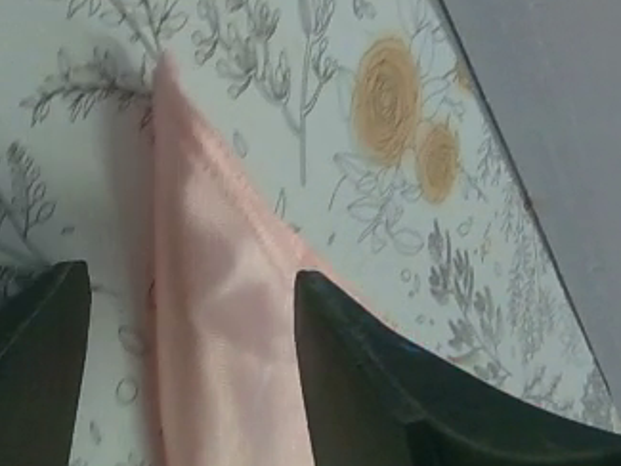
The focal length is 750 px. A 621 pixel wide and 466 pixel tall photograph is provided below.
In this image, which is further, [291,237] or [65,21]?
[291,237]

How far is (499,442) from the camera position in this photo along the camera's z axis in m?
0.072

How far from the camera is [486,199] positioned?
301 millimetres

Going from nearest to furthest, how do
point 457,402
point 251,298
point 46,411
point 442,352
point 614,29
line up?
point 457,402
point 46,411
point 251,298
point 614,29
point 442,352

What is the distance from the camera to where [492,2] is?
0.268m

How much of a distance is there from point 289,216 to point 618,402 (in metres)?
0.394

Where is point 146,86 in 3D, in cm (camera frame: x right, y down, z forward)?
(-3.5, -3.1, 15.7)

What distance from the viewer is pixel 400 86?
24.0cm

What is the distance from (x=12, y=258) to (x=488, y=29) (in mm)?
202

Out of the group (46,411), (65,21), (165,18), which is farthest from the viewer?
(165,18)

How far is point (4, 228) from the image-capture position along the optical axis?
134mm

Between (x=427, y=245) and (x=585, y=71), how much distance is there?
85 mm

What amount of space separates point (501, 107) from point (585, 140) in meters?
0.036

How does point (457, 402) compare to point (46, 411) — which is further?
point (46, 411)

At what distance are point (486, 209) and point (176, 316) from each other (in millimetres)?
169

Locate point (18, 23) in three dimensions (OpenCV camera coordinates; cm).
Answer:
(-5.4, -3.9, 13.0)

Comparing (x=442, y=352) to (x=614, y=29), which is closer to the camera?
(x=614, y=29)

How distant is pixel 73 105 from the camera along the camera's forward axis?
0.469 feet

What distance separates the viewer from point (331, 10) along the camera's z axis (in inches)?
8.12

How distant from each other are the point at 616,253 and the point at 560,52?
13.7 cm

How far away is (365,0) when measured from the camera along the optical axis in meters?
0.219

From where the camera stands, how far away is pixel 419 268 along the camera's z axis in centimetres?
26.7

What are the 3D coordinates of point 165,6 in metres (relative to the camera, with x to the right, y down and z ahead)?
(-0.031, -0.049, 0.158)
